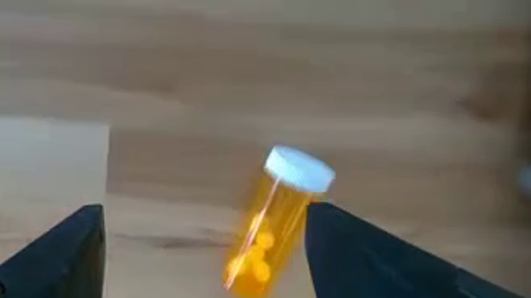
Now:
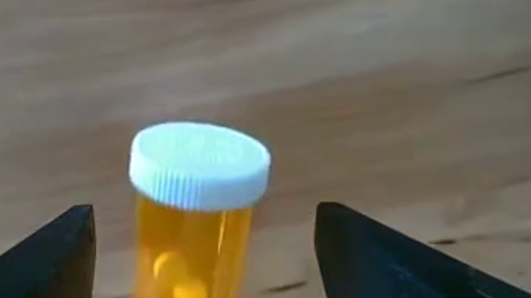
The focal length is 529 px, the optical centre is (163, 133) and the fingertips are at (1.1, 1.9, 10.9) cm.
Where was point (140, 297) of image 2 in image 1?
[239, 236]
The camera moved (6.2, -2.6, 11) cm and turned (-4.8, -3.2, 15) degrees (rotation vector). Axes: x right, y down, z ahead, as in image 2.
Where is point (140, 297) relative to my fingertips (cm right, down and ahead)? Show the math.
Same point in image 1: (239, 236)
Lens distortion: small
Without the rotation = (239, 236) rotated by (4.8, 3.2, -15) degrees = (287, 165)
Shift in x = 287 - 140 = 147 px
Pixels from centre = 287 - 163 = 124 px
Depth = (focal length · move right - pixels from centre · move ahead) / shift = (529 · 6.2 - 124 · 11) / 147 = (3279.8 - 1364) / 147 = 1915.8 / 147 = 13.0 cm
Right of the camera = (x - centre x) · depth / focal length = (140 - 163) · 13.0 / 529 = -0.6 cm
Down from the camera = (y - centre y) · depth / focal length = (297 - 133) · 13.0 / 529 = 4.0 cm
From the fingertips = (right, down, depth) - fingertips = (-0.6, 4.0, 13.0) - (1.1, 1.9, 10.9) = (-1.7, 2.1, 2.1) cm
Would closing now pinch that exact spot? no
